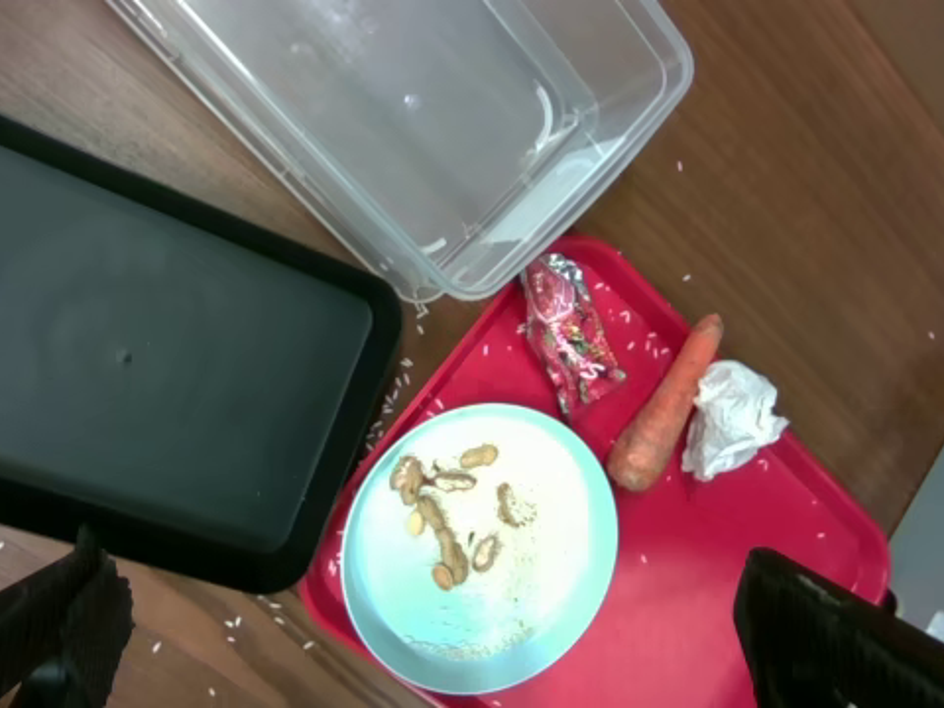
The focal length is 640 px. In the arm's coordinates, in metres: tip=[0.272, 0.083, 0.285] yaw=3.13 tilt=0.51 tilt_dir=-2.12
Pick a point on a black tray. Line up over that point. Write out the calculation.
Black tray: at (101, 362)
Spot straight below the gripper: (294, 398)
Error right in the picture ≈ -0.104 m
Error up in the picture ≈ 0.022 m
Picture right, in the arm's axes = (cos(yaw), sin(yaw)) = (cos(3.13), sin(3.13)) = (-1.000, 0.012)
Picture up, in the arm's axes = (-sin(yaw), cos(yaw)) = (-0.012, -1.000)
Move = error right × picture right + error up × picture up = -0.104 × (-1.000, 0.012) + 0.022 × (-0.012, -1.000) = (0.104, -0.023) m
Target = tip + move = (0.272, 0.083) + (0.104, -0.023) = (0.376, 0.060) m
Distance to move = √(0.104² + (-0.023)²) = 0.107 m
Already lined up (within 0.02 m)? 0.107 ≥ 0.02, so no
